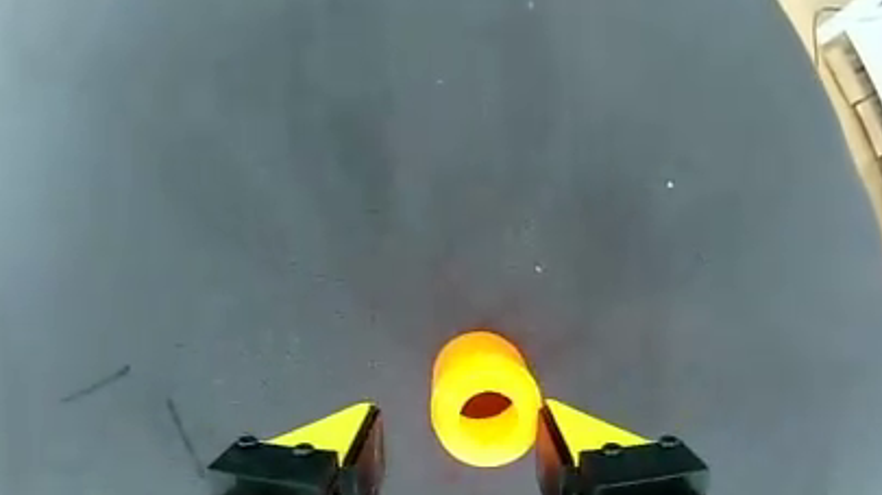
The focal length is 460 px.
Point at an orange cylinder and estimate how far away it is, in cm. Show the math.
Location: (484, 408)
Opposite edges: (432, 399), (541, 399)
Span in the image = 541 - 432 = 109 px
Real span ≈ 2.6 cm
Distance from the camera = focal length × real span / span in the image = 460 × 2.6 / 109 = 11.0 cm
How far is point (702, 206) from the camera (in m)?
0.167
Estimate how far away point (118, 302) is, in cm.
15.0
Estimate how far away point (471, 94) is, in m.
0.166
